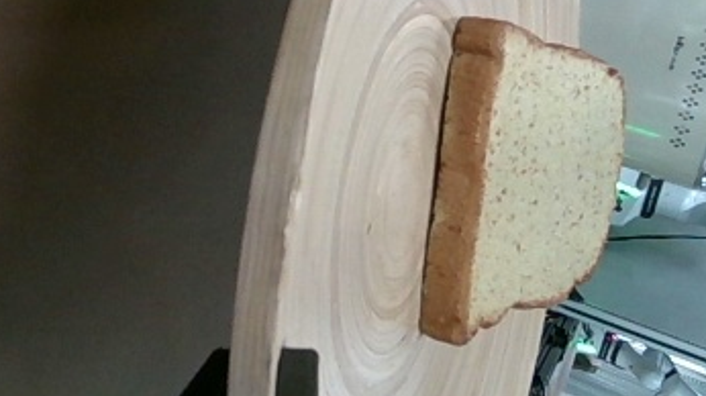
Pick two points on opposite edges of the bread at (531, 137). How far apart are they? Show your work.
True size ≈ 10.1 cm
Edge pixels: (507, 312), (545, 41)
Apparent size = sqrt((545 - 507)^2 + (312 - 41)^2) = 274 px
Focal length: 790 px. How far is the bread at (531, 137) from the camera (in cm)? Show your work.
Depth = focal length * true size / apparent size = 790 * 10.1 / 274 = 29.1 cm
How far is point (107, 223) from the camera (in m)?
0.236
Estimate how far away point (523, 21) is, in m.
0.311
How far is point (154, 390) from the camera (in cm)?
28.9
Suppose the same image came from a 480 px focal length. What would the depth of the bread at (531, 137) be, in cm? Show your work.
Depth = focal length * true size / apparent size = 480 * 10.1 / 274 = 17.7 cm
